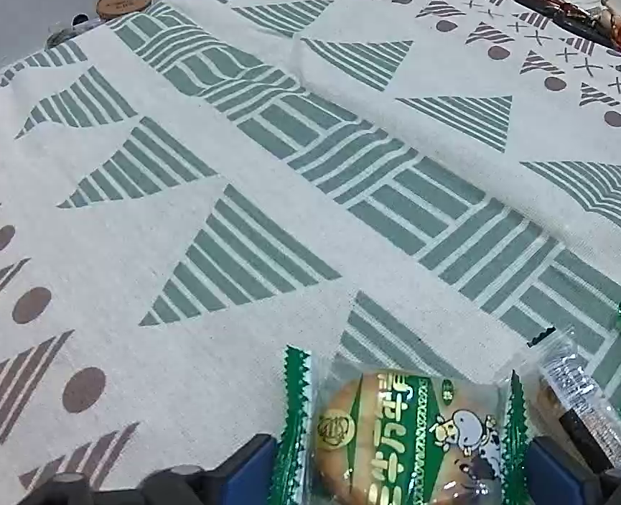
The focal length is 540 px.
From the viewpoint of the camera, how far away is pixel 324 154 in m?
0.258

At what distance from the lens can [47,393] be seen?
16.8cm

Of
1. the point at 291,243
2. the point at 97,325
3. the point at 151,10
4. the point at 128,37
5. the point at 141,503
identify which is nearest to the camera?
the point at 141,503

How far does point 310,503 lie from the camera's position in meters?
0.140

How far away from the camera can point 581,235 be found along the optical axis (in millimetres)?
218

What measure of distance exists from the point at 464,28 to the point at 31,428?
1.200 feet

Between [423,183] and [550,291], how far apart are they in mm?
78

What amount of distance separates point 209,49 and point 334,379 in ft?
0.814

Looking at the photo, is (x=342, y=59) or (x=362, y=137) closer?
(x=362, y=137)

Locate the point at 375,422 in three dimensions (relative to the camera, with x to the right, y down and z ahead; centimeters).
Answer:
(1.7, 4.6, 14.0)

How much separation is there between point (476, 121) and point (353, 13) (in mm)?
151

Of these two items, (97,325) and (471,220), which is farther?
(471,220)

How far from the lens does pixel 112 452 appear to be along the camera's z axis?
0.154 m

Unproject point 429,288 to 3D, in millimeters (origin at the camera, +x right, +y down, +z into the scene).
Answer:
(46, 14, 203)

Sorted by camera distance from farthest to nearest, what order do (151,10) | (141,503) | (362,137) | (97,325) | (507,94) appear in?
(151,10)
(507,94)
(362,137)
(97,325)
(141,503)

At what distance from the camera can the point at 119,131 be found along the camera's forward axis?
0.898ft

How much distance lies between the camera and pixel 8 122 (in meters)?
0.281

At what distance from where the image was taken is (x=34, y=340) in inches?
7.15

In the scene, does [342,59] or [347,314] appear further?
[342,59]

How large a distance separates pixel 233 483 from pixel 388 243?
13.3cm

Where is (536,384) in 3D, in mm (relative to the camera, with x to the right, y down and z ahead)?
(72, 42, 156)

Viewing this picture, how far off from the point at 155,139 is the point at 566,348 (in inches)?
8.55

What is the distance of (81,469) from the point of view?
150 mm
